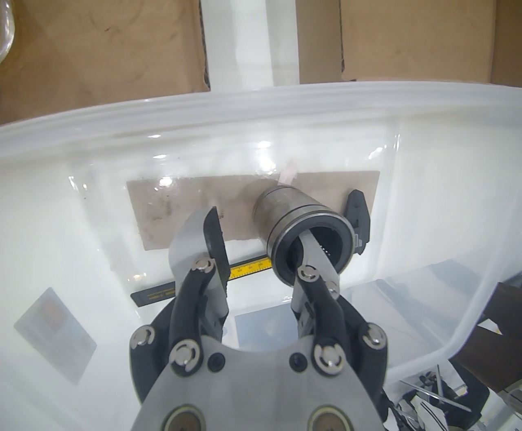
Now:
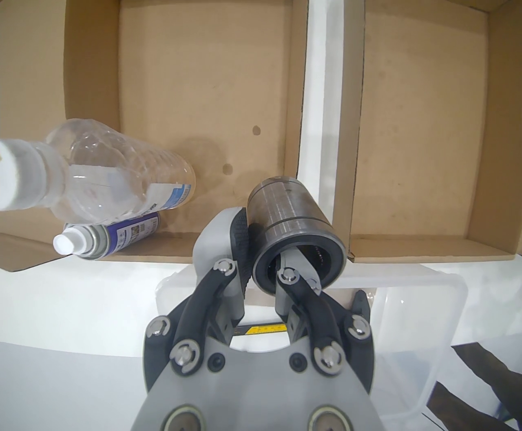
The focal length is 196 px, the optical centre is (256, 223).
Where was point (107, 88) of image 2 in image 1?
out of view
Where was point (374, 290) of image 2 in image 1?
[372, 190]
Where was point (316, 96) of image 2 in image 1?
out of view
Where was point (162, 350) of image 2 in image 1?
on the gripper
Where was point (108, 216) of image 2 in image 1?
out of view
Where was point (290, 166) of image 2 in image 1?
out of view
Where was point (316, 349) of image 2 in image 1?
on the gripper
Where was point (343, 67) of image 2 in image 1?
out of view
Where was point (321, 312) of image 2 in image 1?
on the gripper
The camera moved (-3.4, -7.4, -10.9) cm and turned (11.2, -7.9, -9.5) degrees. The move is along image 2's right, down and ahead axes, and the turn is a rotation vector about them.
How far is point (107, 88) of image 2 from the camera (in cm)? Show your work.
Same point in image 1: out of view, so can't triangulate
Estimated depth ≈ 20.5 cm
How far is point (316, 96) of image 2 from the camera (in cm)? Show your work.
Same point in image 1: out of view, so can't triangulate
Estimated depth ≈ 22.6 cm
